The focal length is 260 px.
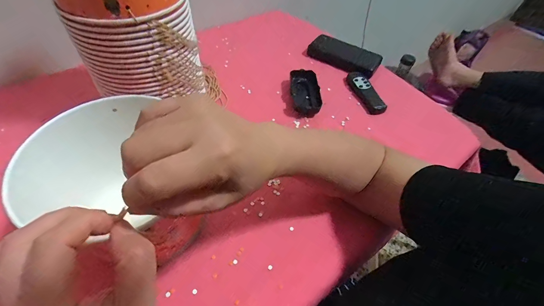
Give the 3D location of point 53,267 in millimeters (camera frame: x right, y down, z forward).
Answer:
(-107, 56, 129)

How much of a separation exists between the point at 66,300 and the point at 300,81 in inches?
18.74

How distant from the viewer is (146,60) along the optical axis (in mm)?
348

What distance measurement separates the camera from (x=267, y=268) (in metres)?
0.317

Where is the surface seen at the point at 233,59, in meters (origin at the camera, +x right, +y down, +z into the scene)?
(-0.084, -0.203, 0.572)

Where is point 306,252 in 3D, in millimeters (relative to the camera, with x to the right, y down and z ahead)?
(44, 127, 335)

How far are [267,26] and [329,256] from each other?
0.516m

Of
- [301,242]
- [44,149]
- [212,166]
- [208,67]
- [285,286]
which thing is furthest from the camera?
[208,67]

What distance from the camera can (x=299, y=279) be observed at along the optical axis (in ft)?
1.040

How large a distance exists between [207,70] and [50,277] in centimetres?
48.1

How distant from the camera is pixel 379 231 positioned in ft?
1.098

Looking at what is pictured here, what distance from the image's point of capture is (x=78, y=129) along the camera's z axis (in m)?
0.273

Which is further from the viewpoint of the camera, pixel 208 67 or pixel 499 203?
pixel 208 67

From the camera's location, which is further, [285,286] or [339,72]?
[339,72]

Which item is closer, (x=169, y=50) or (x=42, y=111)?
(x=169, y=50)

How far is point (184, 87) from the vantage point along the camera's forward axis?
0.410 meters

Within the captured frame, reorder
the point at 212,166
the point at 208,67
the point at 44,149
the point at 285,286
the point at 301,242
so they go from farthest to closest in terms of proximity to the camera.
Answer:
the point at 208,67 > the point at 301,242 > the point at 285,286 > the point at 44,149 > the point at 212,166

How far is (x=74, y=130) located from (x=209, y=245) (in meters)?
0.196

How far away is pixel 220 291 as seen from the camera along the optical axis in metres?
0.299

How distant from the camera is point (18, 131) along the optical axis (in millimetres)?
420

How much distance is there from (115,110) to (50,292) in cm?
21.8

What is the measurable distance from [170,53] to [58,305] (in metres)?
0.310

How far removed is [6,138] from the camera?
409 mm
